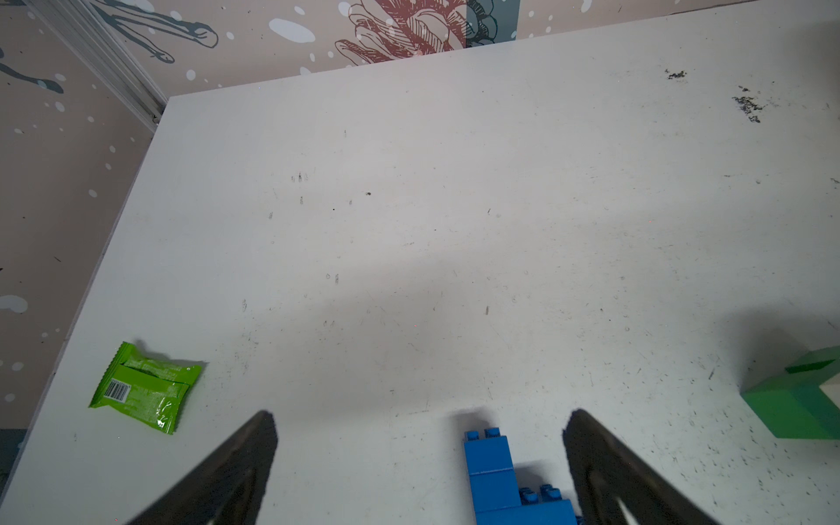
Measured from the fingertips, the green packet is 30 cm away.
